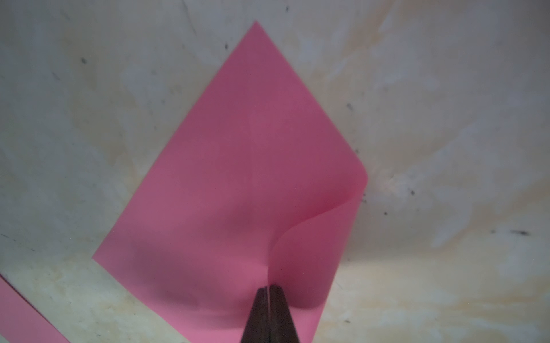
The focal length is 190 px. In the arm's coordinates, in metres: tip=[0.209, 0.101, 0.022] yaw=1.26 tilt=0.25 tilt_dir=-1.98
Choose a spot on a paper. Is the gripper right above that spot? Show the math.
Paper: at (237, 217)
Where the gripper would land: (274, 281)
Offset right in the picture ≈ -0.019 m
Offset up in the picture ≈ 0.031 m
Picture right, in the arm's axes = (cos(yaw), sin(yaw)) = (cos(1.26), sin(1.26)) = (0.306, 0.952)
Picture up, in the arm's axes = (-sin(yaw), cos(yaw)) = (-0.952, 0.306)
Move = offset right × picture right + offset up × picture up = -0.019 × (0.306, 0.952) + 0.031 × (-0.952, 0.306) = (-0.035, -0.009) m
Goal = tip + move = (0.209, 0.101) + (-0.035, -0.009) = (0.174, 0.092) m
Length of the move = √((-0.035)² + (-0.009)²) = 0.036 m
Lined up (within 0.02 m)? 0.036 ≥ 0.02, so no
